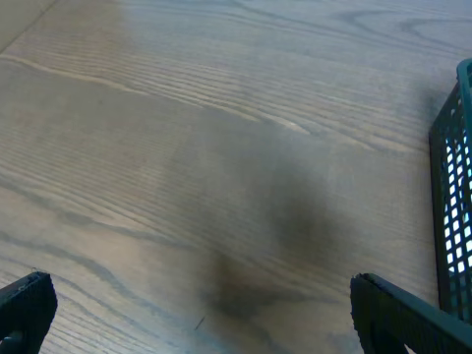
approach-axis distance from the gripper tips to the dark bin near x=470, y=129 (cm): 20
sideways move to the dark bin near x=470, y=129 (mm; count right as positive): 238
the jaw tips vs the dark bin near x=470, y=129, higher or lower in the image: lower
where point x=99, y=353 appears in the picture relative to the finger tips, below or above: below
